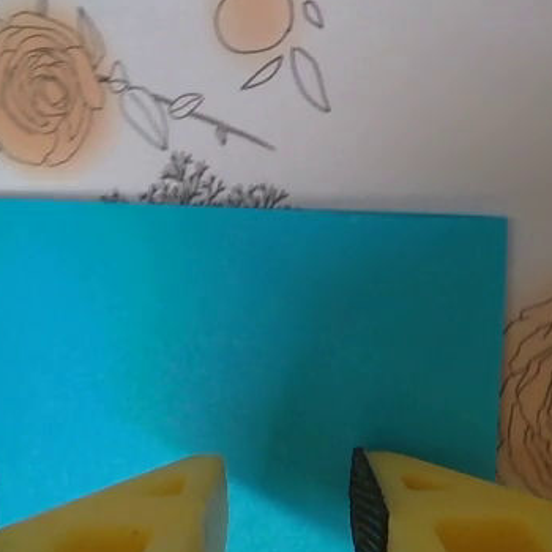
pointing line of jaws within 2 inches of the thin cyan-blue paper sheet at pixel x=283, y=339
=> yes
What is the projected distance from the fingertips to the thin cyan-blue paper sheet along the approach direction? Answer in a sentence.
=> It's 0.5 inches.
